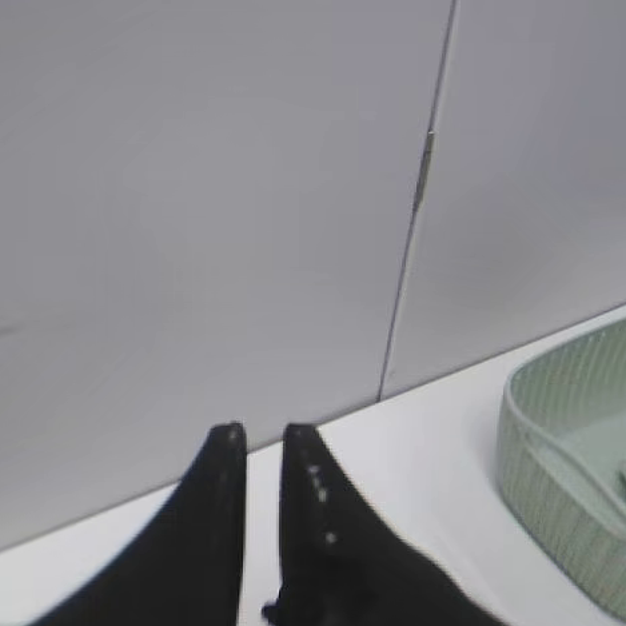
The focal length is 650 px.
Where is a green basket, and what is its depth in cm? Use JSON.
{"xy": [589, 406], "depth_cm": 46.5}
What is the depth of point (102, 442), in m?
0.382
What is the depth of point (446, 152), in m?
0.365
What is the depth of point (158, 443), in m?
0.406
